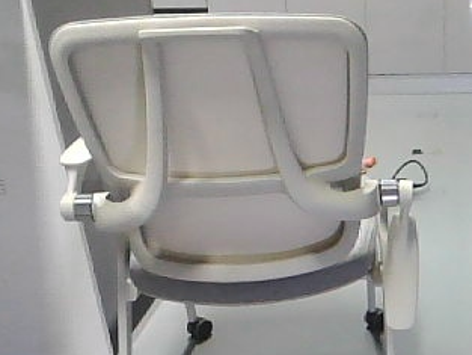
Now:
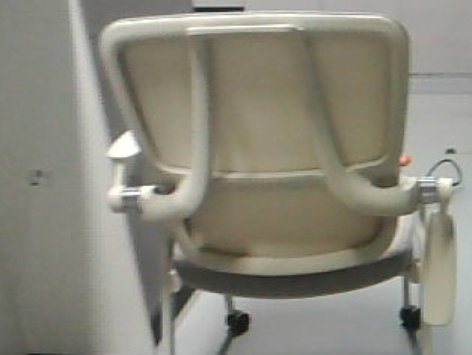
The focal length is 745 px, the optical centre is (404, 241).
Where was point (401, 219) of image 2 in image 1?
[363, 223]
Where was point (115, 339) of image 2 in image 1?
[71, 350]
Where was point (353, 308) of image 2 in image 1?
[319, 312]
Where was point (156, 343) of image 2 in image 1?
[113, 354]
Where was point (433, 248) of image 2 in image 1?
[395, 251]
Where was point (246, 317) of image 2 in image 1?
[208, 324]
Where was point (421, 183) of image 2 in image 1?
[382, 186]
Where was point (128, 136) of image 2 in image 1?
[80, 142]
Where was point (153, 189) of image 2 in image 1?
[106, 196]
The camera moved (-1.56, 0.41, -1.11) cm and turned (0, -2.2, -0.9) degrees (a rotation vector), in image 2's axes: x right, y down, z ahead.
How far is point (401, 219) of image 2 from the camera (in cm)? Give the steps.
Same point in image 1: (363, 223)
Lens distortion: small
Without the rotation = (363, 223) rotated by (0, 2.2, 0.9) degrees = (392, 223)
Disparity in x = 392 - 401 = -9 px, too small to triangulate
Estimated depth: about 132.8 cm
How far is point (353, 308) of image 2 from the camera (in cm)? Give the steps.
Same point in image 1: (319, 312)
Lens distortion: small
Without the rotation = (319, 312) rotated by (0, 2.2, 0.9) degrees = (347, 311)
Disparity in x = 347 - 353 = -6 px, too small to triangulate
Estimated depth: about 193.3 cm
